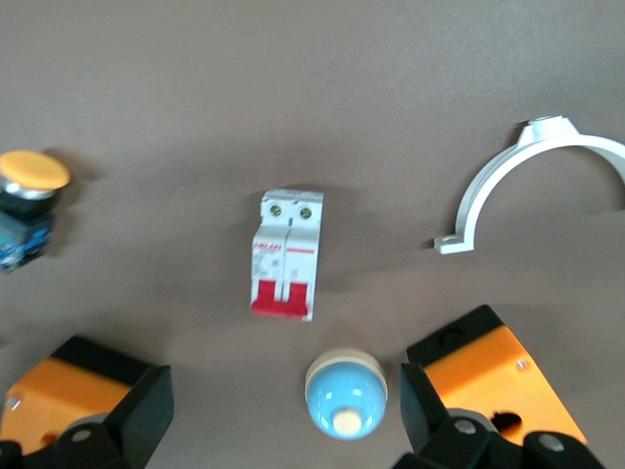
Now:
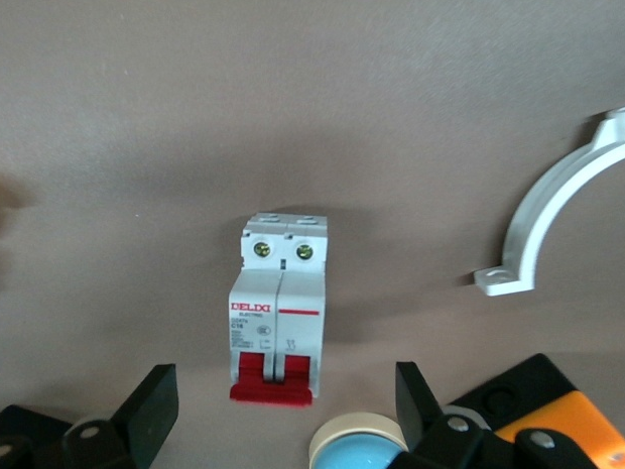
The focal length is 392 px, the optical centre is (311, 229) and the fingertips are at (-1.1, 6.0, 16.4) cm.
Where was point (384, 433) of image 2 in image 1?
[363, 363]
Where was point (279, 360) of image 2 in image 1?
[286, 286]
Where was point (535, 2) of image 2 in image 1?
[477, 40]
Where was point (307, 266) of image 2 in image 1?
[307, 224]
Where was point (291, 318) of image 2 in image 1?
[295, 255]
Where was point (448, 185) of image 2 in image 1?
[414, 171]
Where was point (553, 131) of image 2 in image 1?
[492, 133]
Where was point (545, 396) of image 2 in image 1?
[482, 331]
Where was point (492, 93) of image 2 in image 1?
[446, 104]
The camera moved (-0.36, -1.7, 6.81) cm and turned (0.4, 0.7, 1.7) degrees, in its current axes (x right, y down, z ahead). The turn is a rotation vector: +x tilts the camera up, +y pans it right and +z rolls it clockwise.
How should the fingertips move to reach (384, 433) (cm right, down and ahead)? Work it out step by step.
Same point in image 1: (363, 363)
Lens distortion: small
Corrected for the turn = (363, 363) rotated by (-0.4, -0.7, -1.7) degrees = (362, 364)
Parallax in y = 364 - 433 = -69 px
Pixels from centre = 364 - 229 = 135 px
Depth = (focal length × move down - pixels from centre × move ahead) / parallax = (392 × (-1.7) - 135 × 6.81) / (-69) = (-666.4 - 919.35) / (-69) = -1585.75 / (-69) = 23.0 cm
Right of the camera = (x - centre x) × depth / focal length = (384 - 311) × 23.0 / 392 = 4.3 cm
Down from the camera = (y - centre y) × depth / focal length = (433 - 229) × 23.0 / 392 = 12.0 cm
From the fingertips = (right, down, depth) - fingertips = (4.3, 12.0, 23.0) - (-1.1, 6.0, 16.4) = (5.4, 6.0, 6.6) cm
Between the fingers? no
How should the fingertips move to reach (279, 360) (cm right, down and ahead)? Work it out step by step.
Same point in image 1: (286, 286)
Lens distortion: small
Corrected for the turn = (286, 286) rotated by (-0.4, -0.7, -1.7) degrees = (283, 290)
Parallax in y = 290 - 360 = -70 px
Pixels from centre = 290 - 229 = 61 px
Depth = (focal length × move down - pixels from centre × move ahead) / parallax = (392 × (-1.7) - 61 × 6.81) / (-70) = (-666.4 - 415.41) / (-70) = -1081.81 / (-70) = 15.5 cm
Right of the camera = (x - centre x) × depth / focal length = (279 - 311) × 15.5 / 392 = -1.3 cm
Down from the camera = (y - centre y) × depth / focal length = (360 - 229) × 15.5 / 392 = 5.2 cm
From the fingertips = (right, down, depth) - fingertips = (-1.3, 5.2, 15.5) - (-1.1, 6.0, 16.4) = (-0.2, -0.8, -0.9) cm
Between the fingers? yes
